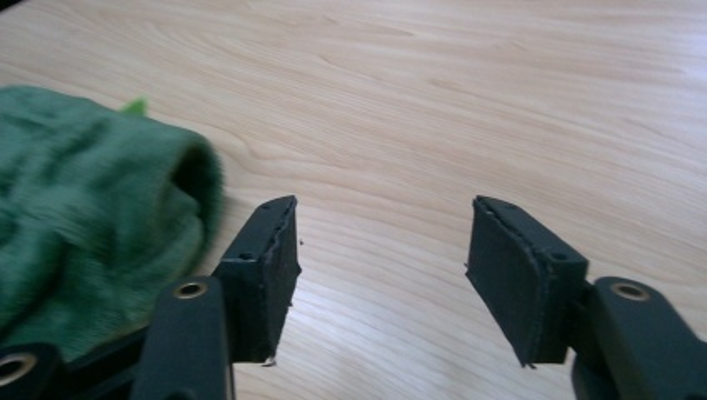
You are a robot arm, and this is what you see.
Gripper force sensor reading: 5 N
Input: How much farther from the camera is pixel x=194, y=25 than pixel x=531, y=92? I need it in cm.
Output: Something like 11.6 centimetres.
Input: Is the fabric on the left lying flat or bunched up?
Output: The fabric is bunched up, with folds in it.
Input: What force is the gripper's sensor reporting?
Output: The gripper's force sensor is reporting 5 N.
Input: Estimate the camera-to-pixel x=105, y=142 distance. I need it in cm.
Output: 15.0 centimetres or so.
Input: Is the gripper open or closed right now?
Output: It is open.
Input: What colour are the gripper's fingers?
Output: The gripper's fingers are black.
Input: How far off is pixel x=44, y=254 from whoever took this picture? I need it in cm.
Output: Approximately 12.6 centimetres.
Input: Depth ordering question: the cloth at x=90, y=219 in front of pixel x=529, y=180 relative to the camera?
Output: yes
